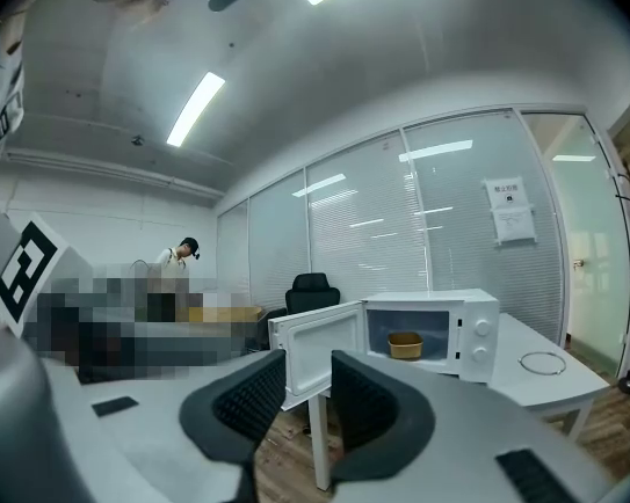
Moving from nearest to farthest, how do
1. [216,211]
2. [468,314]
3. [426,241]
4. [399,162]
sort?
[468,314]
[426,241]
[399,162]
[216,211]

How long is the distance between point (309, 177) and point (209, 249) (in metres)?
2.24

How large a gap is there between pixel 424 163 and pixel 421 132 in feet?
1.06

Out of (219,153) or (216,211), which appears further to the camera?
(216,211)

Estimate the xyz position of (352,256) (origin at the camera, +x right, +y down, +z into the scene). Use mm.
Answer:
(324, 45, 1504)

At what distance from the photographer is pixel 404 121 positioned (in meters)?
1.31

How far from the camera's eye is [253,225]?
2.33 m

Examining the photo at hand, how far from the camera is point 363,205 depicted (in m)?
1.49

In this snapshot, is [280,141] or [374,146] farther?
[280,141]

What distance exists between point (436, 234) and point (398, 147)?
2.731ft

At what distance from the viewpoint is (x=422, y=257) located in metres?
1.18

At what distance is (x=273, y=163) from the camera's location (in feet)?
7.32

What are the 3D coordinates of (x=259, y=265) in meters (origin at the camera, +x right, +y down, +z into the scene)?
(-0.720, 0.185, 2.190)

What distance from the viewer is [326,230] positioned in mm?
1675

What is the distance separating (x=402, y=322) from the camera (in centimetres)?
67.3

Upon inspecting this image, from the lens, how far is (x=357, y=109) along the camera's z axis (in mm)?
1584

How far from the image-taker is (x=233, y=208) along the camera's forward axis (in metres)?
2.71

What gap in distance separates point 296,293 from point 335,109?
6.893 ft

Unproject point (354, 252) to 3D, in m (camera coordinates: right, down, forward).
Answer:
(0.343, 0.004, 1.497)

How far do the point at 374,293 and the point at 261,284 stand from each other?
4.598 feet

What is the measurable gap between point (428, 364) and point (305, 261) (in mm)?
1448

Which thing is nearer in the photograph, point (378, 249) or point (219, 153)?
point (378, 249)

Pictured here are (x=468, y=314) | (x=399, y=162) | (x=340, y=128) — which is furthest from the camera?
(x=340, y=128)
